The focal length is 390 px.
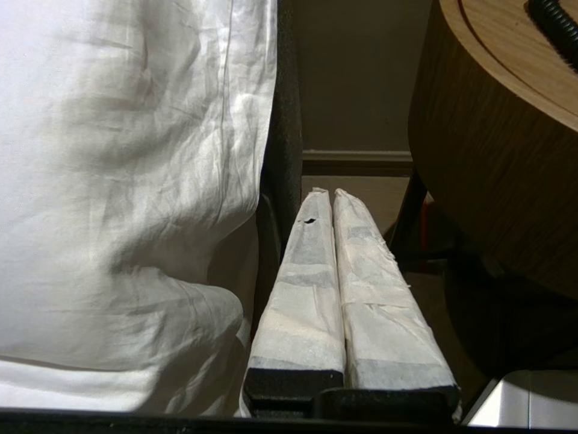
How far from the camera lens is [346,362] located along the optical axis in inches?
2.95

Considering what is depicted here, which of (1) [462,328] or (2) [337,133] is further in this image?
(2) [337,133]

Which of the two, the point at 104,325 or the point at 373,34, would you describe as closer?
the point at 104,325

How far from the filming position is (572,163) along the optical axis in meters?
0.240

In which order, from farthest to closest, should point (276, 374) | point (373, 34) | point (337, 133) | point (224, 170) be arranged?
1. point (337, 133)
2. point (373, 34)
3. point (224, 170)
4. point (276, 374)

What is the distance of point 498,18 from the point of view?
0.998 feet

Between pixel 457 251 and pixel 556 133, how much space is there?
627mm

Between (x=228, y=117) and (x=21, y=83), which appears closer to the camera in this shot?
(x=21, y=83)

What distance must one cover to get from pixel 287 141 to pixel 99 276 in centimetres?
40.2

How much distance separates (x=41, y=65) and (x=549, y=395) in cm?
59.2

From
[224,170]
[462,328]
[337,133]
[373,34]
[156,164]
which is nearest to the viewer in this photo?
[156,164]

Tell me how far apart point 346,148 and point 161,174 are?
2.542 ft

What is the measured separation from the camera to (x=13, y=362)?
19.3 centimetres

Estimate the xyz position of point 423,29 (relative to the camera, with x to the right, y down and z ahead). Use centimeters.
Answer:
(22.9, -31.8, 65.9)

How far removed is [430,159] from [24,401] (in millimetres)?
358

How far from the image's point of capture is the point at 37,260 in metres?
0.173

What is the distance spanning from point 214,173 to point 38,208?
0.104 meters

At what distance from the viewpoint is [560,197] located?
0.262 metres

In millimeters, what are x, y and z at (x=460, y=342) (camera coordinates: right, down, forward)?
(341, 248, 763)

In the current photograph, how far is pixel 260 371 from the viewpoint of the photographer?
71mm

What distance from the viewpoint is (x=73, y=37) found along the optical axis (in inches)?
7.93

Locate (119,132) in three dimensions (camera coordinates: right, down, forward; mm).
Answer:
(-89, -44, 207)

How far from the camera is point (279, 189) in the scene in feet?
2.021
